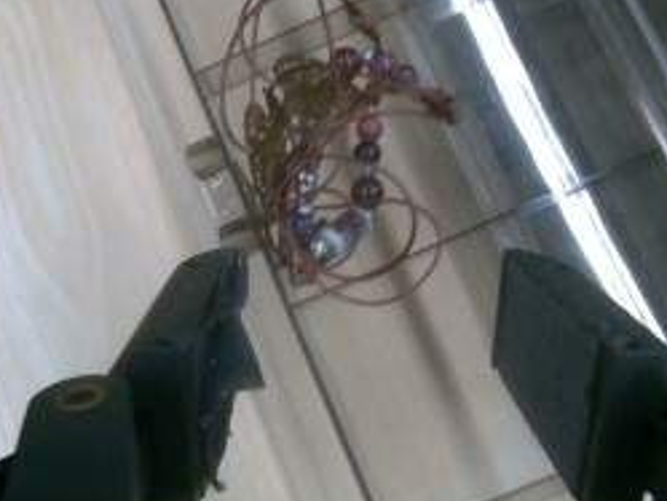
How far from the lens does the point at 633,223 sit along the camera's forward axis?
24.2 cm

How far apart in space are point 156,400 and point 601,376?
56mm

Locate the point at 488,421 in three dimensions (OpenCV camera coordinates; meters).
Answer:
(0.061, 0.068, 0.231)

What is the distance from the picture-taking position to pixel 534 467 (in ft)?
0.76

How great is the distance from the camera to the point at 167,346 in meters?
0.07

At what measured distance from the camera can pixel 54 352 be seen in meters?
0.23

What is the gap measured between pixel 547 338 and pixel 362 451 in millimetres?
156

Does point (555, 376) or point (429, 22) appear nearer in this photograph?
point (555, 376)

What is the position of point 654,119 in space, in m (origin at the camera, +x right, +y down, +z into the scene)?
(0.134, -0.055, 0.247)

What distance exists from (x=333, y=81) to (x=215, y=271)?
8.7 centimetres

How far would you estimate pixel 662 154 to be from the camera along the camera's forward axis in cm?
24.6

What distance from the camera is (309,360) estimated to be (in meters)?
0.23

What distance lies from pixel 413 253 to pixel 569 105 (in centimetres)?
9.1

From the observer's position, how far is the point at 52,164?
0.23 meters

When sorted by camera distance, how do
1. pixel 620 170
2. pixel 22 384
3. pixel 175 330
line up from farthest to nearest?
1. pixel 620 170
2. pixel 22 384
3. pixel 175 330

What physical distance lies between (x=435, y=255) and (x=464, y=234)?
0.01 metres

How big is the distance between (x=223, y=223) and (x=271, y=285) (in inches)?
2.99

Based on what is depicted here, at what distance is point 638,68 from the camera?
0.818ft

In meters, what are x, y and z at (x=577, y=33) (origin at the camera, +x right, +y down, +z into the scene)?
(0.104, -0.092, 0.250)

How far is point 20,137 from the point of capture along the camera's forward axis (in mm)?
236

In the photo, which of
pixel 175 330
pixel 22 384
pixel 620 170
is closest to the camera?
pixel 175 330
